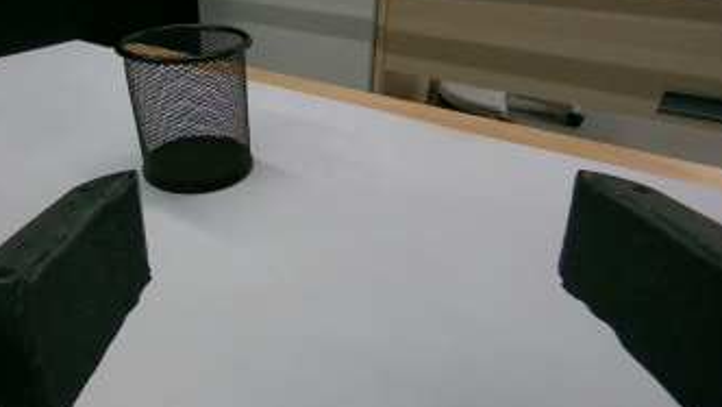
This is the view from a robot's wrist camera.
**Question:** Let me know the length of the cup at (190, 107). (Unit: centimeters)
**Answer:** About 12.6 centimeters

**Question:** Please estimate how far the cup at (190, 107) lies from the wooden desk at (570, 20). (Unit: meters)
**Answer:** About 1.255 meters

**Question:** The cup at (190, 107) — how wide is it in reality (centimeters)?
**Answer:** About 7.4 centimeters

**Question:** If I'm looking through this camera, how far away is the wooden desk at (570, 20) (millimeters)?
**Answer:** About 1237 millimeters

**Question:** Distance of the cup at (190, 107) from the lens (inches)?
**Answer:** About 11.8 inches

